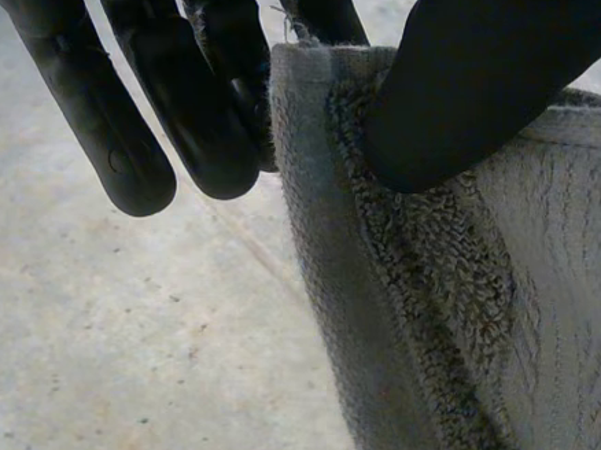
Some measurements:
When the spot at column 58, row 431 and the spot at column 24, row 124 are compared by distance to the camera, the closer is the spot at column 58, row 431.
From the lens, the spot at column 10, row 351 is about 74.4 centimetres away.
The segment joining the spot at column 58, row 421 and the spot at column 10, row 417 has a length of 6.7 centimetres.
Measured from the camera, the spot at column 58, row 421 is 70.2 centimetres away.
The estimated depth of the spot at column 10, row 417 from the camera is 70.7 centimetres.
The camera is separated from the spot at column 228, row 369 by 73.8 centimetres.
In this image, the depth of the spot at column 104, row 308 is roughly 78.3 centimetres.
